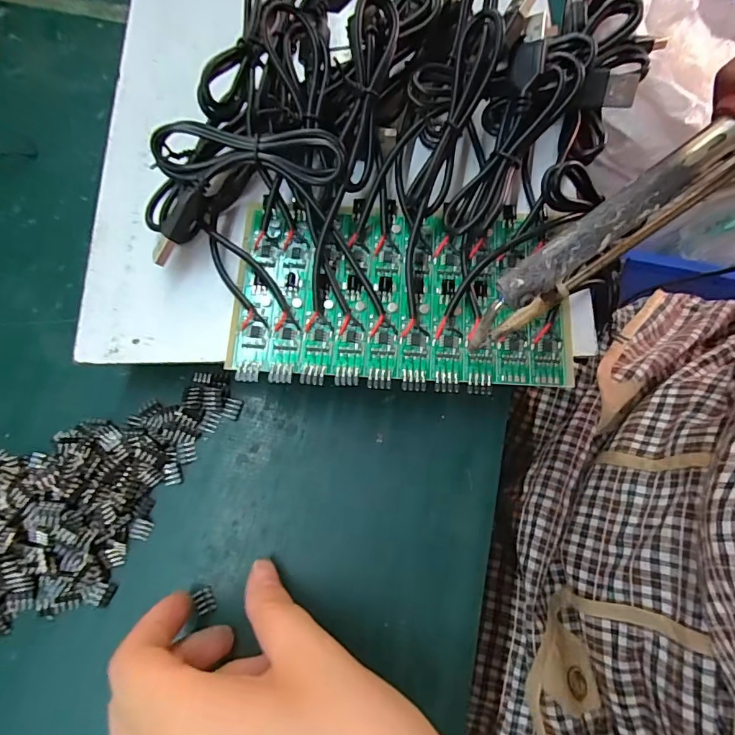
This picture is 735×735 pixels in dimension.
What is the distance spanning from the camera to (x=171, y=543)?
0.690ft

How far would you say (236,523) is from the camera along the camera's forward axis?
0.692ft

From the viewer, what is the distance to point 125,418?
0.742ft

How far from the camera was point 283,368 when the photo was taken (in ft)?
0.64

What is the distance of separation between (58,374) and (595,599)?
307mm

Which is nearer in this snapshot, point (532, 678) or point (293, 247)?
point (293, 247)

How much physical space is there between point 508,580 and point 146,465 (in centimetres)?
22.9

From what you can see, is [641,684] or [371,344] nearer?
[371,344]

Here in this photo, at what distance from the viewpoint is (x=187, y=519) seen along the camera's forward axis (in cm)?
21.3

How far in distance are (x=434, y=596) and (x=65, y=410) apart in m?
0.19

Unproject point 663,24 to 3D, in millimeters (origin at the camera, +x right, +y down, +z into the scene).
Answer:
(451, -521, 715)

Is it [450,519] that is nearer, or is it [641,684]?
[450,519]

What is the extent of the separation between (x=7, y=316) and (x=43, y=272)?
0.094 feet

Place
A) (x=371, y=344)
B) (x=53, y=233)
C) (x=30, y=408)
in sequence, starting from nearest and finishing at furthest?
(x=371, y=344)
(x=30, y=408)
(x=53, y=233)

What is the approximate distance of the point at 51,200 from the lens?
0.847 ft

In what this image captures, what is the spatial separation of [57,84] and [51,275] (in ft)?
0.41

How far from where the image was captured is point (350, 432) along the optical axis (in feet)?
0.73

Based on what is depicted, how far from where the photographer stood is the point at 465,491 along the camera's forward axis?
213 millimetres

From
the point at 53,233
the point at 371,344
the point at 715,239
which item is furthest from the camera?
the point at 715,239

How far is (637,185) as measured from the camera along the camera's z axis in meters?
0.15

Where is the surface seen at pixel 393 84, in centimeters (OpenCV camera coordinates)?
(1.2, -13.2, 21.9)

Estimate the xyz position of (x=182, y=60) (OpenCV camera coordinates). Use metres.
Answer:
(-0.094, -0.156, 0.239)

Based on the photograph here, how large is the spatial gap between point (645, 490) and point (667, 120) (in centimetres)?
61.7
